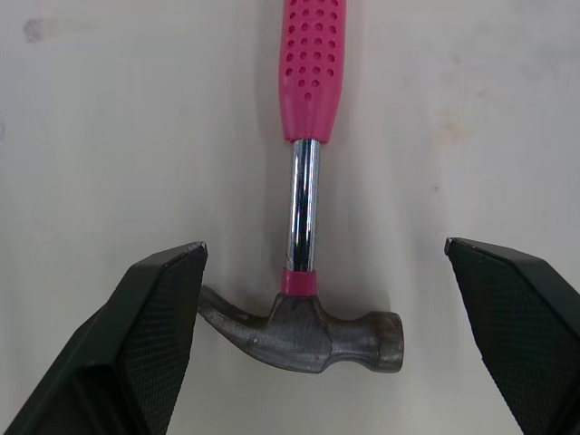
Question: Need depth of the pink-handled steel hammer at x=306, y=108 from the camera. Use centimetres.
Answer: Roughly 12.1 centimetres.

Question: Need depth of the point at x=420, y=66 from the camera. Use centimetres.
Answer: Roughly 13.0 centimetres.

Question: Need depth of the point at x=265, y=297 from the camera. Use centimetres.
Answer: Roughly 13.0 centimetres.

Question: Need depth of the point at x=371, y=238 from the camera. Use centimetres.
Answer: Roughly 12.8 centimetres.

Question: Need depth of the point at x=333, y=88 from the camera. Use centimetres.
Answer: Roughly 12.0 centimetres.

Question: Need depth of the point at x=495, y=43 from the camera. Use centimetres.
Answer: Roughly 13.1 centimetres.

